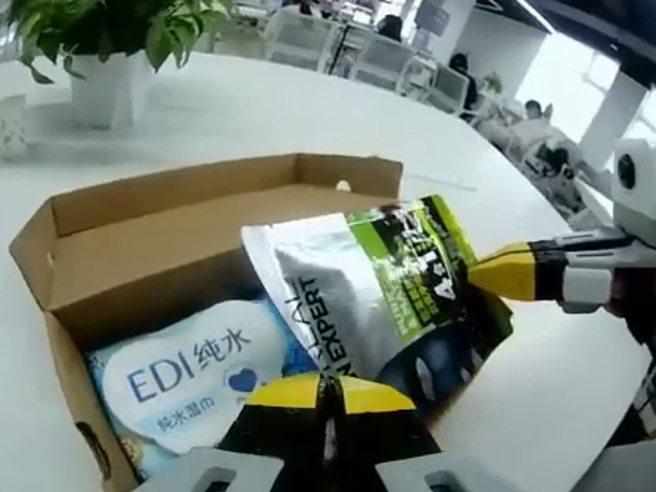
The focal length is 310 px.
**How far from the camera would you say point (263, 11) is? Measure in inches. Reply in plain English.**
Seen from the camera, point (263, 11) lies at a depth of 94.3 inches.

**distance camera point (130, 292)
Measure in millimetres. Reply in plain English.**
Along the camera's viewing axis, point (130, 292) is 144 millimetres out.

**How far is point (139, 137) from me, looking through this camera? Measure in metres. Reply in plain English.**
The depth of point (139, 137) is 0.378 metres.

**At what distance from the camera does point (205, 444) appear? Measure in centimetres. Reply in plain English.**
In this image, the depth of point (205, 444) is roughly 12.4 centimetres.

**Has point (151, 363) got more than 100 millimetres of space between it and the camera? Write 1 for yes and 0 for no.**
1

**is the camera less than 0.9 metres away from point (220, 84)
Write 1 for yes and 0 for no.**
1

